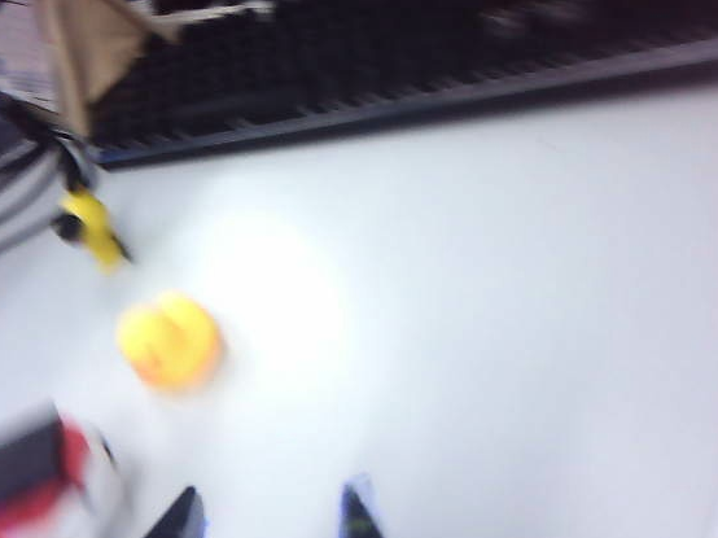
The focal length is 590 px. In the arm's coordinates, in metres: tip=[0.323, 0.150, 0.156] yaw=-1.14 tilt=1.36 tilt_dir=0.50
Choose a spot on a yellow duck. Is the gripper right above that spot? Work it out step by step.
Yellow duck: at (169, 341)
Spot straight below the gripper: below the image
Gap right in the image ≈ -0.105 m
Gap up in the image ≈ 0.130 m
Image right, in the arm's axes = (cos(yaw), sin(yaw)) = (cos(-1.14), sin(-1.14)) = (0.418, -0.909)
Image up, in the arm's axes = (-sin(yaw), cos(yaw)) = (0.909, 0.418)
Move = gap right × image right + gap up × image up = -0.105 × (0.418, -0.909) + 0.130 × (0.909, 0.418) = (0.074, 0.150) m
Target = tip + move = (0.323, 0.150) + (0.074, 0.150) = (0.397, 0.300) m
Length of the move = √(0.074² + 0.150²) = 0.167 m
Lined up (within 0.02 m)? 0.167 ≥ 0.02, so no
